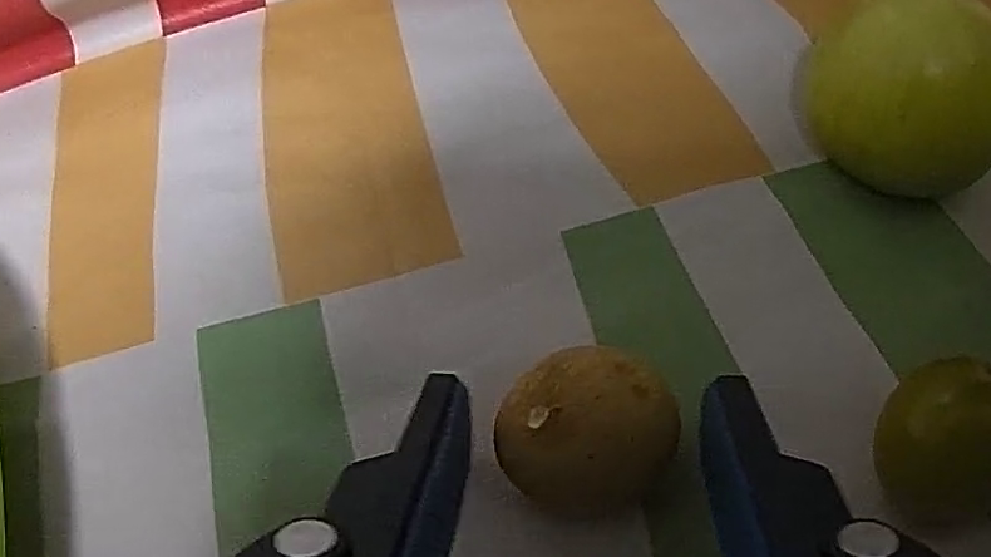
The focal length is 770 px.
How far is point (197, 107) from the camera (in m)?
0.185
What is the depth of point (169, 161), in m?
0.172
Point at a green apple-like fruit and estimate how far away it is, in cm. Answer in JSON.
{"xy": [910, 87], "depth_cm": 14.7}
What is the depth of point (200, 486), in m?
0.121
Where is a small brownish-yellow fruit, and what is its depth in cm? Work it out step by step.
Position in the image: (590, 425)
Opposite edges: (525, 493), (650, 368)
Size in pixels = √((650 − 525)² + (493 − 368)²) = 177 px
Actual size ≈ 2.7 cm
Distance = focal length × actual size ÷ size in pixels = 770 × 2.7 ÷ 177 = 11.7 cm
